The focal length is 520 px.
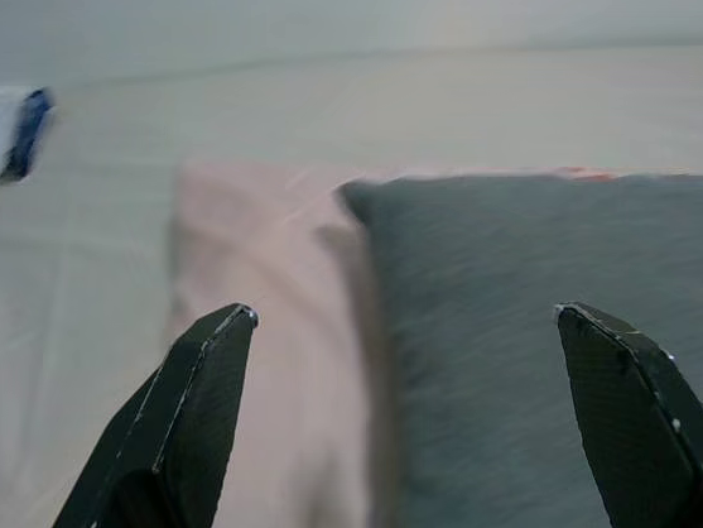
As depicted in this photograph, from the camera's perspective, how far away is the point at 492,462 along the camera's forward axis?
19.9 centimetres

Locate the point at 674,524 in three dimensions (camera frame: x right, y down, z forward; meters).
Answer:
(0.044, 0.036, 0.068)

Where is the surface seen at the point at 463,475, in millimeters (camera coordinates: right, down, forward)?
(44, 83, 200)

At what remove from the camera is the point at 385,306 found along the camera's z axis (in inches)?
10.02

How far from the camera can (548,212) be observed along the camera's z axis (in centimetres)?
25.8

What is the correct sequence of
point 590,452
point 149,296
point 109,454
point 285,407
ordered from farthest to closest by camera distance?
point 149,296
point 285,407
point 590,452
point 109,454

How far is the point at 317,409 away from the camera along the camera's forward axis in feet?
0.960

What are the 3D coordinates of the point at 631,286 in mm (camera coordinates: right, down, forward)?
(127, 10, 227)

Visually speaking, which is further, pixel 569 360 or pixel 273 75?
pixel 273 75

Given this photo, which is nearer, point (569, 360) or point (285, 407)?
point (569, 360)

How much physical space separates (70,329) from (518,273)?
460 millimetres

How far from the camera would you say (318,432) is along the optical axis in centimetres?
28.6

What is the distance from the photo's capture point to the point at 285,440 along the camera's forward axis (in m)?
0.287

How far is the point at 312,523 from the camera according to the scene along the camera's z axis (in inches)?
10.41

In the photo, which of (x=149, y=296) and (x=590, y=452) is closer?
(x=590, y=452)

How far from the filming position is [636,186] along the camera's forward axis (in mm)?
267

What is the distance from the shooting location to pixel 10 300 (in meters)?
0.552

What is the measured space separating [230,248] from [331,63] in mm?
560

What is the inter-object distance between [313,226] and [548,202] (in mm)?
165

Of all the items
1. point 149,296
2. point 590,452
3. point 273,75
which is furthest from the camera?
point 273,75

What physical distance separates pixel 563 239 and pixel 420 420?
0.111 m

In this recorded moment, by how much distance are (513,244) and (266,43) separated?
0.696 m

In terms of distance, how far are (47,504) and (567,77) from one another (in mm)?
865
